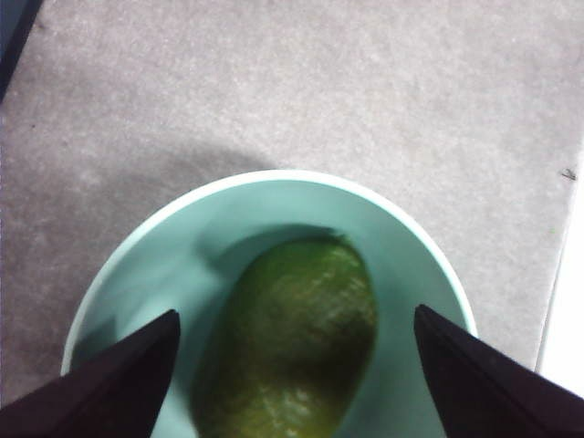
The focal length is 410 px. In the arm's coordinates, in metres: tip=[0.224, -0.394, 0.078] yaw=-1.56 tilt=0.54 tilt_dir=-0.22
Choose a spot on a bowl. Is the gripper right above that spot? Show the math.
Bowl: at (182, 245)
Going straight down, the gripper lands at: (301, 318)
Error right in the picture ≈ -0.039 m
Error up in the picture ≈ 0.023 m
Picture right, in the arm's axes = (cos(yaw), sin(yaw)) = (cos(-1.56), sin(-1.56)) = (0.011, -1.000)
Picture up, in the arm's axes = (-sin(yaw), cos(yaw)) = (1.000, 0.011)
Move = error right × picture right + error up × picture up = -0.039 × (0.011, -1.000) + 0.023 × (1.000, 0.011) = (0.023, 0.039) m
New position = tip + move = (0.224, -0.394) + (0.023, 0.039) = (0.247, -0.355) m
Length of the move = √(0.023² + 0.039²) = 0.045 m
Lined up (within 0.02 m)? 0.045 ≥ 0.02, so no
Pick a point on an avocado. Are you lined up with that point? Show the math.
Avocado: at (292, 338)
Going straight down, the gripper lands at: (301, 318)
Error right in the picture ≈ -0.003 m
Error up in the picture ≈ -0.006 m
Picture right, in the arm's axes = (cos(yaw), sin(yaw)) = (cos(-1.56), sin(-1.56)) = (0.011, -1.000)
Picture up, in the arm's axes = (-sin(yaw), cos(yaw)) = (1.000, 0.011)
Move = error right × picture right + error up × picture up = -0.003 × (0.011, -1.000) + (-0.006) × (1.000, 0.011) = (-0.006, 0.003) m
New position = tip + move = (0.224, -0.394) + (-0.006, 0.003) = (0.218, -0.391) m
Length of the move = √((-0.006)² + 0.003²) = 0.007 m
Lined up (within 0.02 m)? 0.007 < 0.02, so yes
